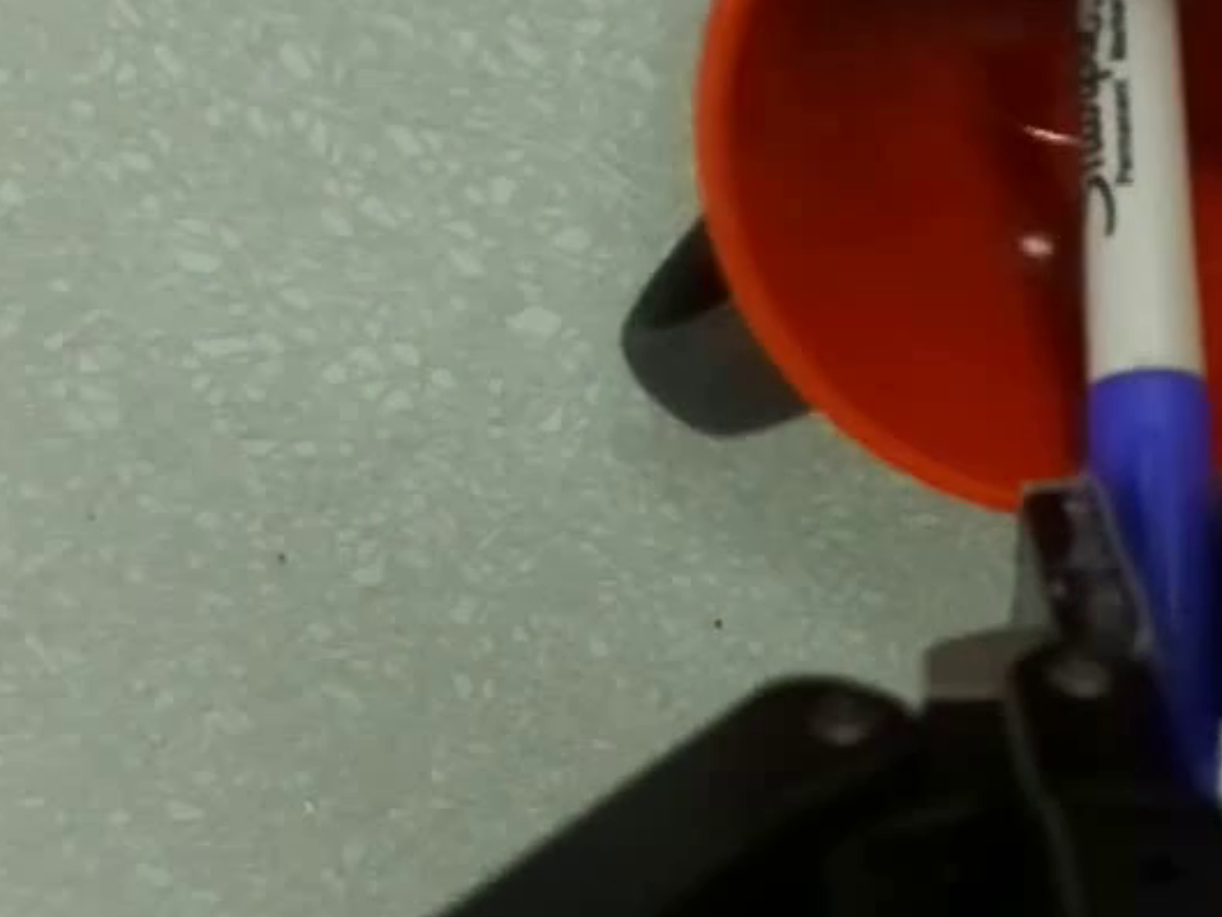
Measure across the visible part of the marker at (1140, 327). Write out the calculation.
Real span ~ 1.2 cm
Edges: (1084, 332), (1199, 322)
Span in the image = sqrt((1199 - 1084)**2 + (332 - 322)**2) = 115 px
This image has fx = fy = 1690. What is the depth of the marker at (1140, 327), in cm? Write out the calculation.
Distance from the camera = focal length * real span / span in the image = 1690 * 1.2 / 115 = 17.6 cm
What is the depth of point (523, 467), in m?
0.296
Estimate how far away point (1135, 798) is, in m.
0.104
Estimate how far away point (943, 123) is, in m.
0.224
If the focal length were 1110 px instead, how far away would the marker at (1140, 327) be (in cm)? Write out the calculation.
Distance from the camera = focal length * real span / span in the image = 1110 * 1.2 / 115 = 11.6 cm
